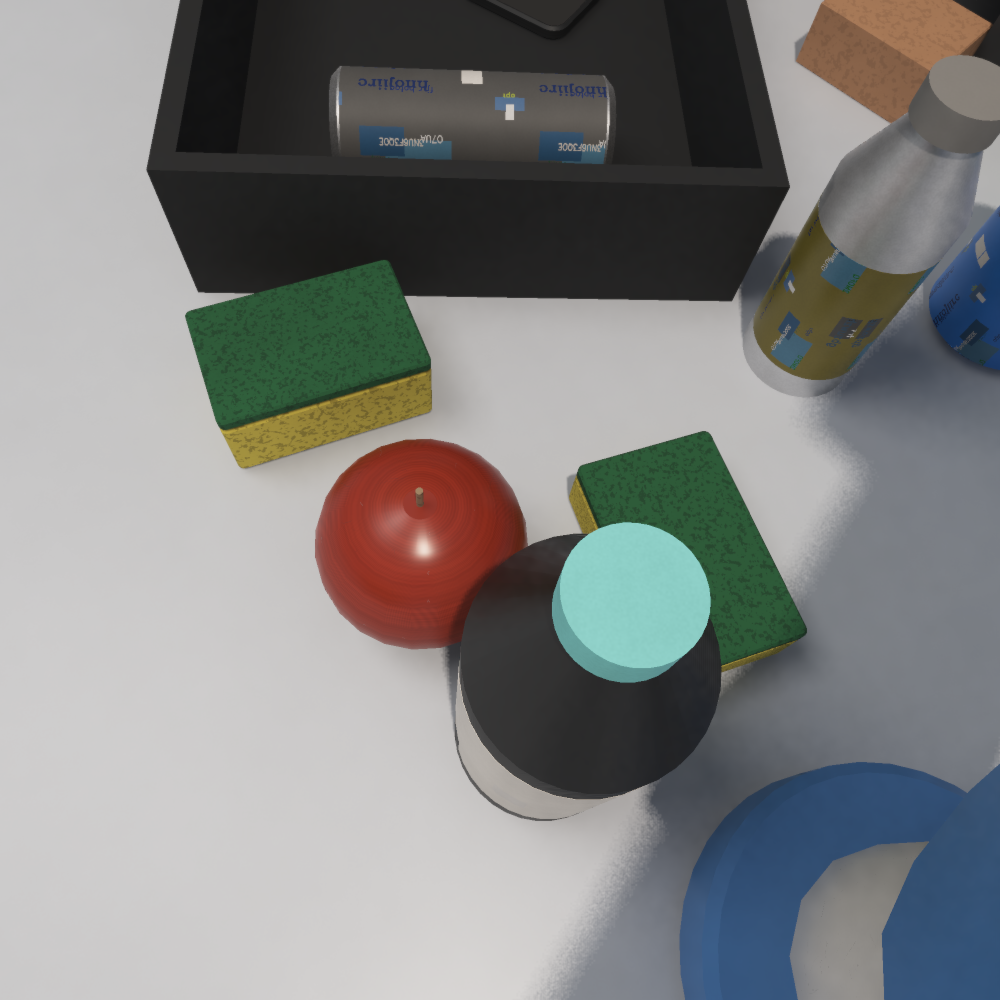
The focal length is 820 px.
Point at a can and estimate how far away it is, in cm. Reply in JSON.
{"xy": [471, 115], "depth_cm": 37.7}
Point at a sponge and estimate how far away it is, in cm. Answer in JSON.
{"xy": [311, 362], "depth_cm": 32.9}
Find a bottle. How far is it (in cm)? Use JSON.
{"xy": [877, 232], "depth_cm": 29.3}
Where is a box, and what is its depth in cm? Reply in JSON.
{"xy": [887, 47], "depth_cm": 44.1}
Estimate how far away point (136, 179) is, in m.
0.415
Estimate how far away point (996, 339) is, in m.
0.377
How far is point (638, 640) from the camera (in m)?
0.157
